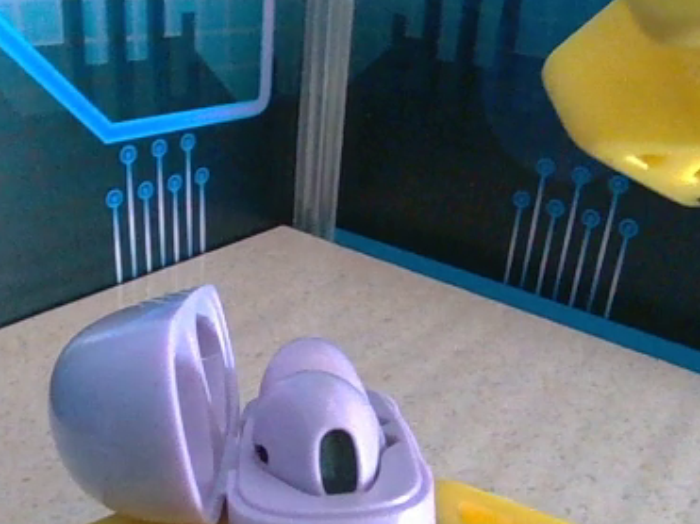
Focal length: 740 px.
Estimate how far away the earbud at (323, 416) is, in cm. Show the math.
Physical size ≈ 1.2 cm
Opposite edges: (252, 422), (374, 412)
Size in pixels = √((374 − 252)² + (422 − 412)²) = 122 px
Depth = focal length × physical size ÷ size in pixels = 740 × 1.2 ÷ 122 = 7.3 cm
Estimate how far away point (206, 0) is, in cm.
70.5
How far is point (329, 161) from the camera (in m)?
0.875
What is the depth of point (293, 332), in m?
0.648
